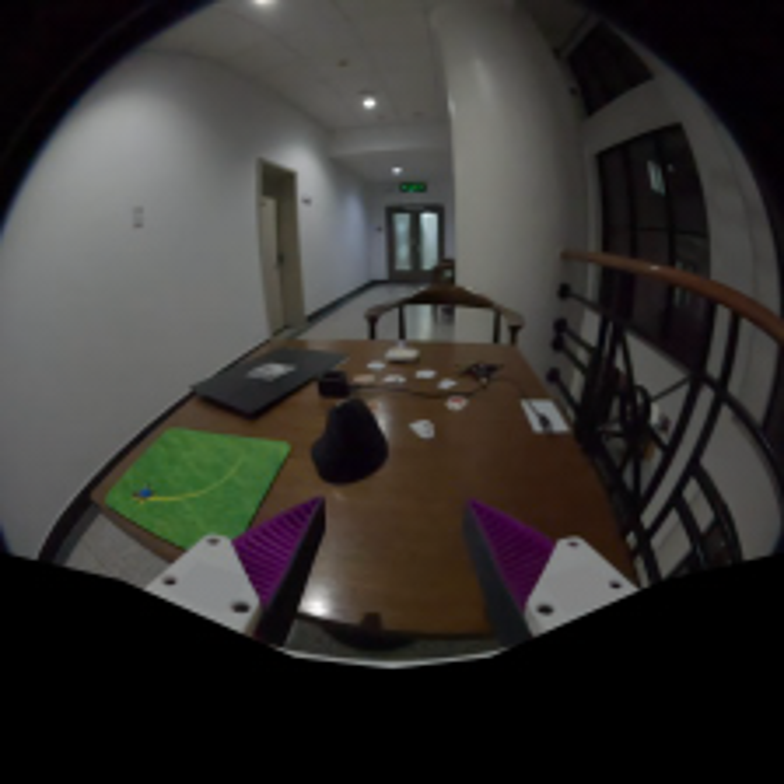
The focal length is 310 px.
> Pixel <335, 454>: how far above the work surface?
Its height is 0.026 meters.
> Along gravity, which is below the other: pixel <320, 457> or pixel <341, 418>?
Pixel <320, 457> is lower.
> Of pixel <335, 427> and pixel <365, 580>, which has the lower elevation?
It's pixel <365, 580>.
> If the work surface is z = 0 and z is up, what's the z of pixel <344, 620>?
It's 0.000 meters up.
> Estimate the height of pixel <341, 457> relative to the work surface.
It's 0.022 meters up.
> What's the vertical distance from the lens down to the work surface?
It's 0.251 meters up.
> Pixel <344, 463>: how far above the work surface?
Its height is 0.015 meters.
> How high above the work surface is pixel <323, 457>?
It's 0.019 meters up.
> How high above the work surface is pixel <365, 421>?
Its height is 0.055 meters.
